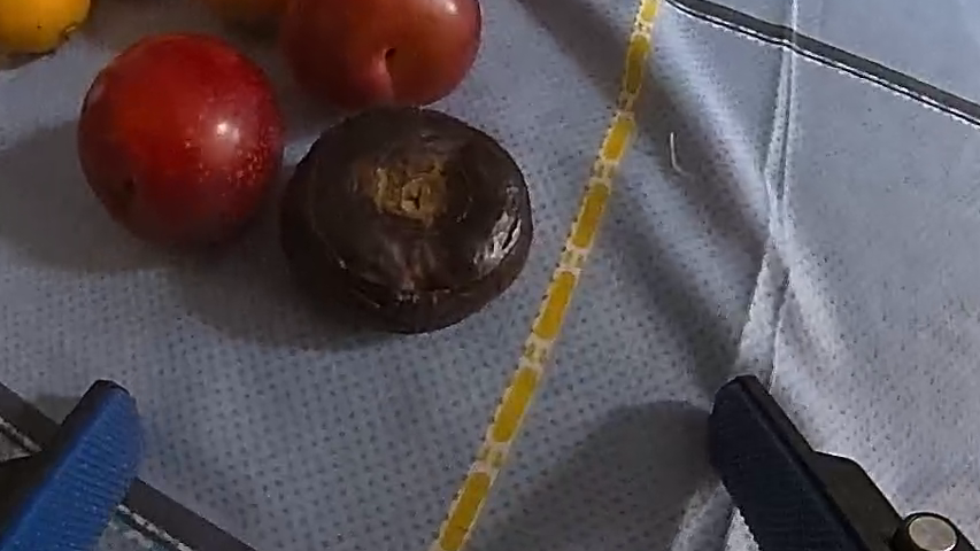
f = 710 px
Does the round dark fruit at (407, 209) measure wider than 0.8 inches across? True or false? True.
What's the camera depth reading for the round dark fruit at (407, 209) (inches)? Around 4.5 inches.
Kindly provide the distance between the red fruit at (183, 122) and the round dark fruit at (407, 209). In inches, please. Around 1.6 inches.
